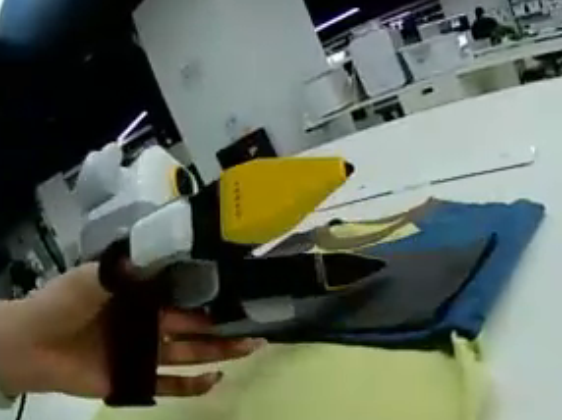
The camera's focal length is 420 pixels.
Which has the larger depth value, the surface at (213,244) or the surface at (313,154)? the surface at (313,154)
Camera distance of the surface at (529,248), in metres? 0.23 m
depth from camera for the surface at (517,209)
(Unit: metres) 0.26 m
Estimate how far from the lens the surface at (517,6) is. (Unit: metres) 4.85 m
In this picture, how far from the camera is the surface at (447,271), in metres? 0.24 m
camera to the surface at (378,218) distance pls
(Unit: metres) 0.42 m
